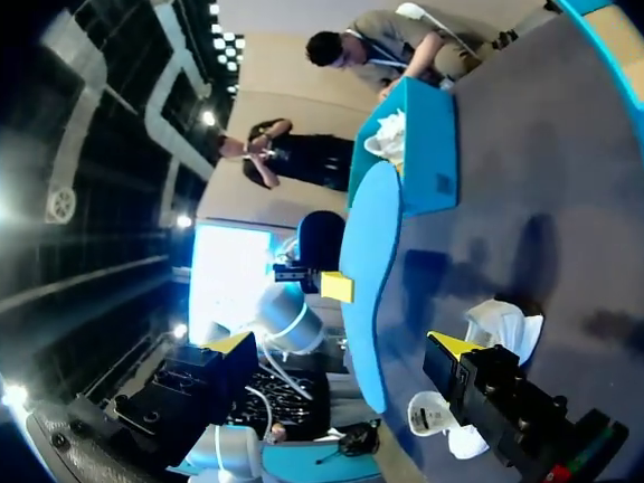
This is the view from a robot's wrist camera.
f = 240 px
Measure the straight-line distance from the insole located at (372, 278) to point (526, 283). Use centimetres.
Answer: 27
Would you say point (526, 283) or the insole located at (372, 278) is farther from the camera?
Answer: point (526, 283)
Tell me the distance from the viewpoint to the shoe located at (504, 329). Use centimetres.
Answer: 21
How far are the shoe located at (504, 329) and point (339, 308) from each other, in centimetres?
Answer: 218
